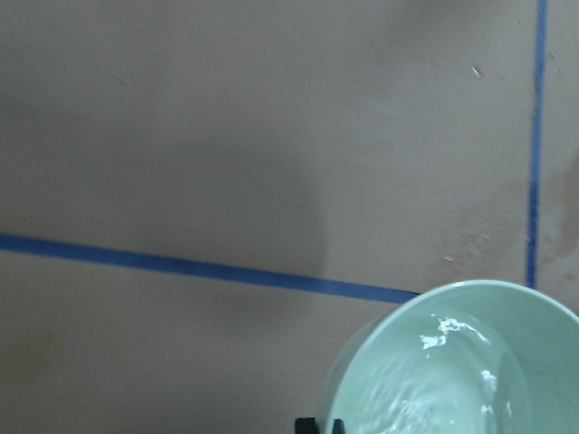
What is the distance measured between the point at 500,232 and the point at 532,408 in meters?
0.159

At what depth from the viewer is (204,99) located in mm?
277

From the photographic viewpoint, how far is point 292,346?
0.282m

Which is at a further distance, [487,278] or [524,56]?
[524,56]

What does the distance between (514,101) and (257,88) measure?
211 mm

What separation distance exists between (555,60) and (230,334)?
1.134 feet

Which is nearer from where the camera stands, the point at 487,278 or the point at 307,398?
the point at 307,398

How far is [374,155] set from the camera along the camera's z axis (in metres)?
0.306

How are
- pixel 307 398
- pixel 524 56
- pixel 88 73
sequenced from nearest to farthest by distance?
pixel 88 73 → pixel 307 398 → pixel 524 56

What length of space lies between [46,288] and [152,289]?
0.060 meters

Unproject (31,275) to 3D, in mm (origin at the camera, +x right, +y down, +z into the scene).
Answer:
(-151, 33, 245)

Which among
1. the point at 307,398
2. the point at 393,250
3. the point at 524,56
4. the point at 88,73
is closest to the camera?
the point at 88,73

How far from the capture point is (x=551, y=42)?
35.4 centimetres

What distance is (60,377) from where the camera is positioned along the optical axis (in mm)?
246

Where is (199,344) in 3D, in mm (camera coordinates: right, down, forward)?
(-57, 79, 267)

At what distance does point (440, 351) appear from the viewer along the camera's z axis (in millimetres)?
199

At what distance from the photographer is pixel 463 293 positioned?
0.609 feet

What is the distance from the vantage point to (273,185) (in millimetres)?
286

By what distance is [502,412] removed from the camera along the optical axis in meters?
0.203

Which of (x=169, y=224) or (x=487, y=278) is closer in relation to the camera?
(x=169, y=224)

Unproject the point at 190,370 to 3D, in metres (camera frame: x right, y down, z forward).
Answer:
(-0.063, 0.095, 0.265)

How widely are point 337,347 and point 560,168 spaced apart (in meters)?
0.239

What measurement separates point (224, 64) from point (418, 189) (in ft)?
0.539
